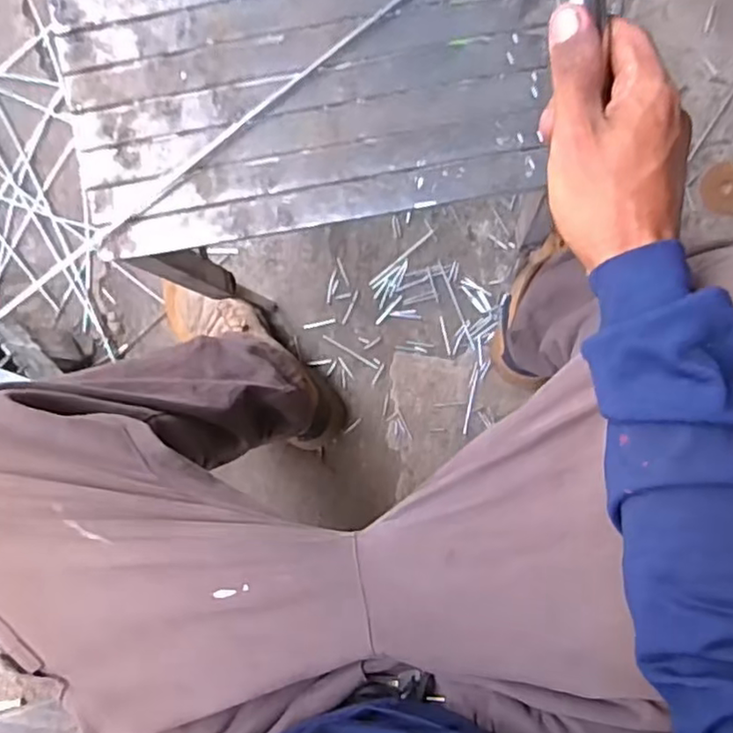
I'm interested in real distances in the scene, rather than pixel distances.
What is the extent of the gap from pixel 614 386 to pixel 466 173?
201mm

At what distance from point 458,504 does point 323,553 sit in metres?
0.095

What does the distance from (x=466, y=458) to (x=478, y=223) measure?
19.79 inches

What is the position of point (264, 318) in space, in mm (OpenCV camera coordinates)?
(-129, -52, 857)

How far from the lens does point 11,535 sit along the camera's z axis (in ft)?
1.318

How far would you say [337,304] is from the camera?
867mm

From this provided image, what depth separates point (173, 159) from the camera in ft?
1.596

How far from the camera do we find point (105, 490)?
1.393 ft

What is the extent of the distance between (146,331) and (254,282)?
0.162 meters

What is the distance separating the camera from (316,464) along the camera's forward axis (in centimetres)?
86.2

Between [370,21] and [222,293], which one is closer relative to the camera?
[370,21]

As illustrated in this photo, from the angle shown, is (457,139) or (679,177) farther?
(457,139)

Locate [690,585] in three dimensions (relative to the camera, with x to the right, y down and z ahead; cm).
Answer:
(16.4, 11.1, 29.2)

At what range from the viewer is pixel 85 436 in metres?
0.454

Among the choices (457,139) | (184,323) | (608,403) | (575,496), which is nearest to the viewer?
(608,403)

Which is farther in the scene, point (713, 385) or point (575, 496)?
point (575, 496)

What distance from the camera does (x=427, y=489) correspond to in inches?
16.30

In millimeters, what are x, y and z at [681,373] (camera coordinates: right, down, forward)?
(156, 5, 303)

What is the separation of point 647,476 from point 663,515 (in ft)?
0.076

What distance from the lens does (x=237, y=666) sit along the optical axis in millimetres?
386

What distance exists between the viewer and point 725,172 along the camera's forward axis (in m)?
0.809

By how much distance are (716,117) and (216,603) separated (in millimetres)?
829

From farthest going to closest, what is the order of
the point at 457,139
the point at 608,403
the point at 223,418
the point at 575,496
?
the point at 223,418, the point at 457,139, the point at 575,496, the point at 608,403
